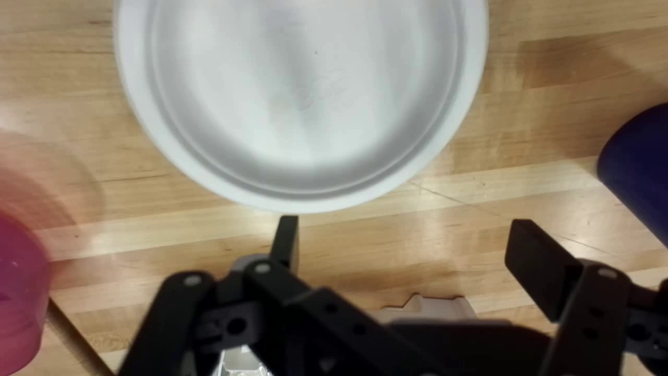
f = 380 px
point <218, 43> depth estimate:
17 centimetres
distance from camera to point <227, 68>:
17 centimetres
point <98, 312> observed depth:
27 centimetres
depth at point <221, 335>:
11 centimetres
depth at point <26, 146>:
19 centimetres
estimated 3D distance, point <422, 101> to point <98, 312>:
26 centimetres
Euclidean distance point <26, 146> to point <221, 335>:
16 centimetres
